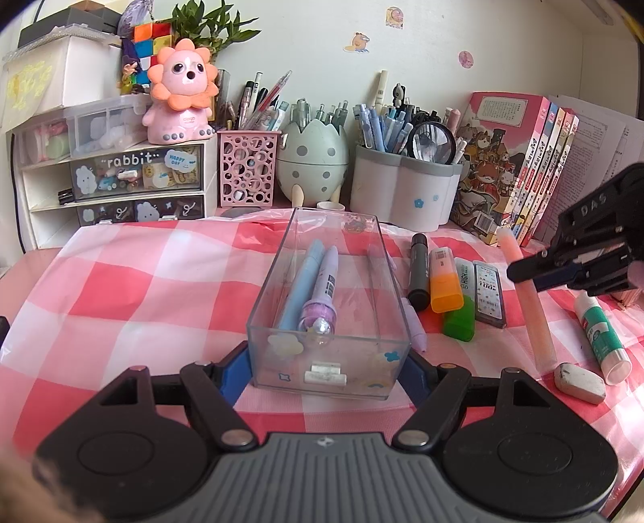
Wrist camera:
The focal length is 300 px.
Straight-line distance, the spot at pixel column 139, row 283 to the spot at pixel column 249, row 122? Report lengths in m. Approximately 0.231 m.
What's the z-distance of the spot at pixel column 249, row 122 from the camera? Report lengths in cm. Approximately 31.5 cm.
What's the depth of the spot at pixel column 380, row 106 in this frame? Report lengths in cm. Approximately 32.2 cm.
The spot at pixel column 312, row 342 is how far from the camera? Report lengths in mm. Approximately 118 mm.
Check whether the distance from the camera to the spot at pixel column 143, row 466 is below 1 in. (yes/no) No.
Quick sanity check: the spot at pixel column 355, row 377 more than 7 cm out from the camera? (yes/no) Yes.
